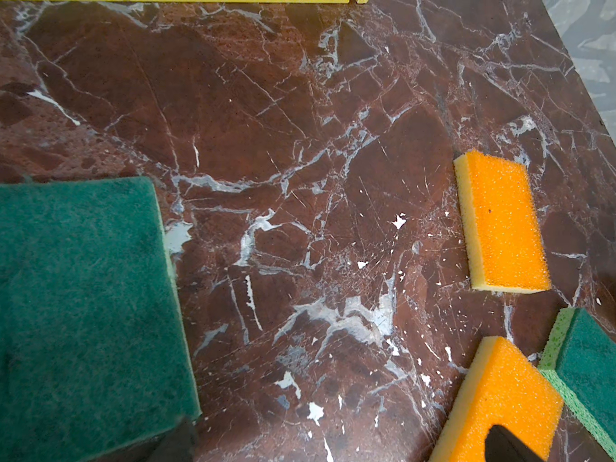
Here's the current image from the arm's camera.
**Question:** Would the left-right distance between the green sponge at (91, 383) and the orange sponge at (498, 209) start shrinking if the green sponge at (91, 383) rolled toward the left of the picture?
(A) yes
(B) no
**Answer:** B

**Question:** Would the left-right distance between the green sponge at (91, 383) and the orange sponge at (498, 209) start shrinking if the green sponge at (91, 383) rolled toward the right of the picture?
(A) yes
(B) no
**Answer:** A

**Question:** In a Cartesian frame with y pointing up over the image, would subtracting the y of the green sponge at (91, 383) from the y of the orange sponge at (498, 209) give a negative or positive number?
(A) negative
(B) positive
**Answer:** B

